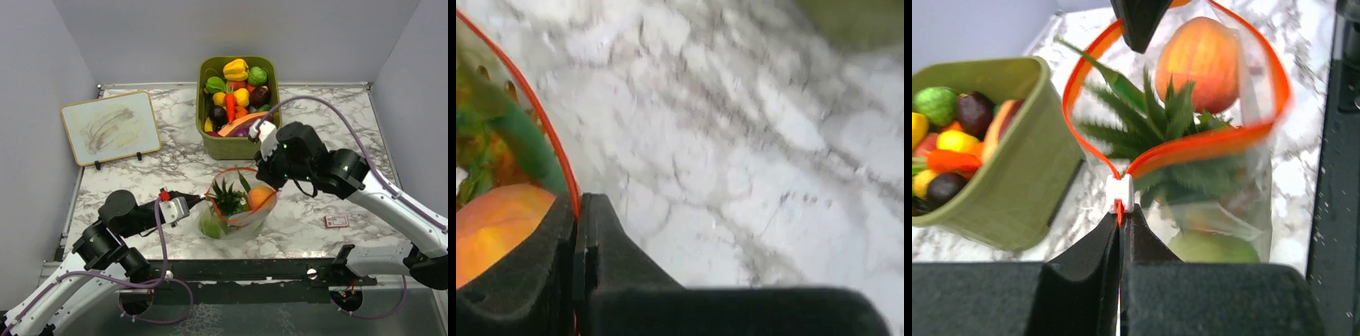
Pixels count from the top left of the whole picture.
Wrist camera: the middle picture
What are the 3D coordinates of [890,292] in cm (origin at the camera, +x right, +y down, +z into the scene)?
(16.9, 10.1, 43.2)

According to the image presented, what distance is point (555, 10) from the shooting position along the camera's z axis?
37.7cm

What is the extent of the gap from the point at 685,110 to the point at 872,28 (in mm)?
144

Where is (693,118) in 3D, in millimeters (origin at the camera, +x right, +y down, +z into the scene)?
(10, -40, 399)

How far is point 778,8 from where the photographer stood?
1.318 feet

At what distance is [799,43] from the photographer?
406mm

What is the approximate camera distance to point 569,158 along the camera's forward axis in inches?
15.16

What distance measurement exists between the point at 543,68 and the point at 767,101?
183 mm

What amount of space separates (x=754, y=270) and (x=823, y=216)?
2.81 inches

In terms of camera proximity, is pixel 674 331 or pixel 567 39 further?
pixel 567 39

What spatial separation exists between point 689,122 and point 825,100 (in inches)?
4.42

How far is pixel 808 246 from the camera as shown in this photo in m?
0.42

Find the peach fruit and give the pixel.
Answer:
[481, 233]

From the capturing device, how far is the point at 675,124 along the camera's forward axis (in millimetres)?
397

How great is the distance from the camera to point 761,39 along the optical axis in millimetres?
402

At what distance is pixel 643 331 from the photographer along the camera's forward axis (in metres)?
0.03

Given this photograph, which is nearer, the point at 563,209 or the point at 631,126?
the point at 563,209

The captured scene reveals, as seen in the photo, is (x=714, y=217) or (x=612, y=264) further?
(x=714, y=217)
